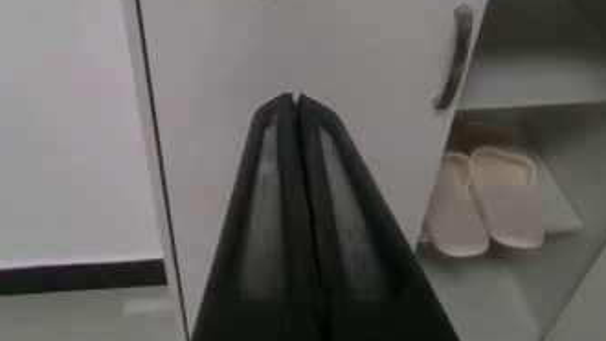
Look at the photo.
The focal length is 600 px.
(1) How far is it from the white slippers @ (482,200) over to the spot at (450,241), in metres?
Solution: 0.084 metres
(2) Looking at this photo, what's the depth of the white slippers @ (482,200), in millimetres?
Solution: 765 millimetres
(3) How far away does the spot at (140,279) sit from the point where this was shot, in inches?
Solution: 40.4 inches
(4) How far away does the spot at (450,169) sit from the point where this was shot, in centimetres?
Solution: 77.8 centimetres
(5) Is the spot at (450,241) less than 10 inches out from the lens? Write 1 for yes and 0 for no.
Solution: 0
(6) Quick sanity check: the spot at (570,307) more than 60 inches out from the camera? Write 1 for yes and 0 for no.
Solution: 0
